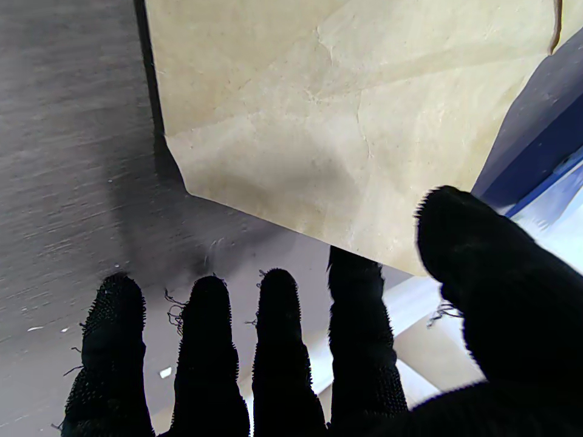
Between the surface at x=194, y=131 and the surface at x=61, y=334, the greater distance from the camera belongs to the surface at x=61, y=334.
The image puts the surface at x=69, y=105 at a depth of 7 cm.
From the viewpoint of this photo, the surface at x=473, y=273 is 6 cm away.
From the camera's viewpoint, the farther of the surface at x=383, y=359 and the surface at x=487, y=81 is the surface at x=487, y=81.
